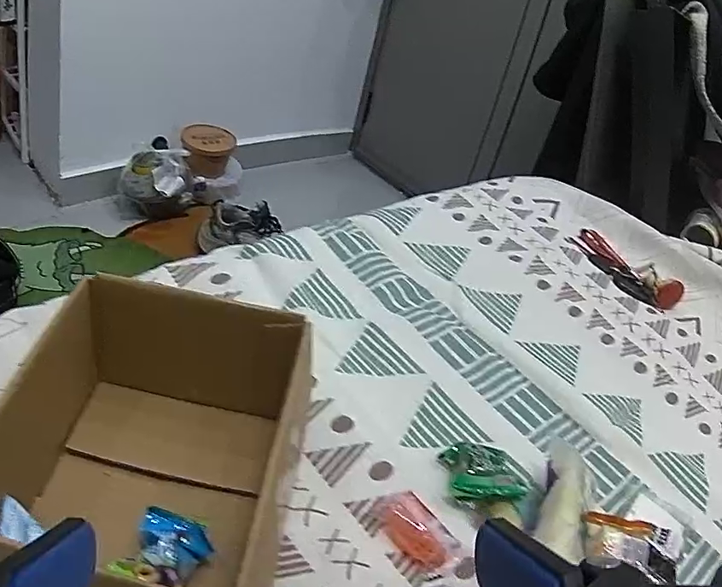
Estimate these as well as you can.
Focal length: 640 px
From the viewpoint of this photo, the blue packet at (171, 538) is 12.2 inches away.
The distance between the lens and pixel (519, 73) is 57.1 inches.
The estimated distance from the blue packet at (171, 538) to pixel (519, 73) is 55.5 inches.
